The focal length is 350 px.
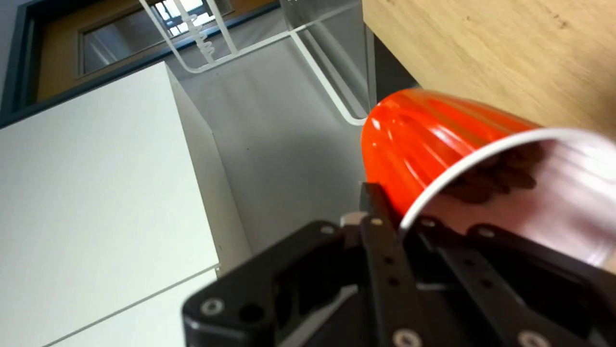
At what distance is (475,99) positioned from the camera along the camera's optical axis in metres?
0.497

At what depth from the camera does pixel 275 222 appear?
1.054 meters

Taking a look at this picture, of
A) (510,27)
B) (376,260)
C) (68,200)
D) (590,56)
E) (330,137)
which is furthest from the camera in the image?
(330,137)

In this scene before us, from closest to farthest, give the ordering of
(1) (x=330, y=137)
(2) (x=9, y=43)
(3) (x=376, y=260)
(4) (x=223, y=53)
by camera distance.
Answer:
(3) (x=376, y=260), (1) (x=330, y=137), (4) (x=223, y=53), (2) (x=9, y=43)

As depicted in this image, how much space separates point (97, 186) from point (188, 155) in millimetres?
224

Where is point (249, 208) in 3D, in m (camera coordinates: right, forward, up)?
(-0.193, 1.106, -0.109)

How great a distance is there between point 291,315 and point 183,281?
24.28 inches

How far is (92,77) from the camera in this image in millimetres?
2002

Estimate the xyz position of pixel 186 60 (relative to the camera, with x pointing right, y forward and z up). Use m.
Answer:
(-0.607, 1.721, 0.551)

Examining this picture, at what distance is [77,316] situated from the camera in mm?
650

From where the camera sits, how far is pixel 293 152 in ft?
3.851

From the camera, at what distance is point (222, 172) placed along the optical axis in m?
1.148

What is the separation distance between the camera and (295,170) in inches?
44.47

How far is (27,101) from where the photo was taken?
1.876 m

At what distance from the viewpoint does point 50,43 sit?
7.595ft

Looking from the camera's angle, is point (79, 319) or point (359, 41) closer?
point (79, 319)

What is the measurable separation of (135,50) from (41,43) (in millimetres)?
819

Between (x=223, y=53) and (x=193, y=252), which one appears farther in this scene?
(x=223, y=53)

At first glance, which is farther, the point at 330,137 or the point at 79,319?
the point at 330,137

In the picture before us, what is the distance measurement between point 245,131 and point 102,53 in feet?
4.709

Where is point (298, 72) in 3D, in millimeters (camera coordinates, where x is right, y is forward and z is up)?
(-50, 1358, 391)

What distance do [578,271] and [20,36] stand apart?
2.944 meters

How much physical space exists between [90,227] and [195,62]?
3.701 ft
